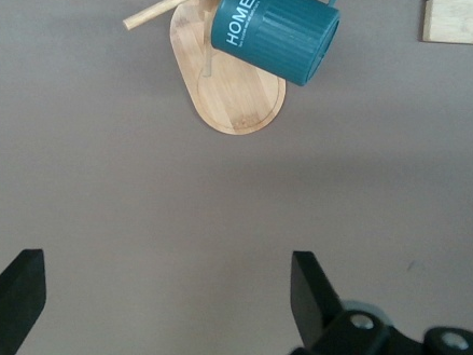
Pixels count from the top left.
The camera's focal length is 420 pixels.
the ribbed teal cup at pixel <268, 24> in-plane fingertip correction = 7.5 cm right, 12.5 cm up.
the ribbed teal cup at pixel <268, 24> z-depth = 36.0 cm.
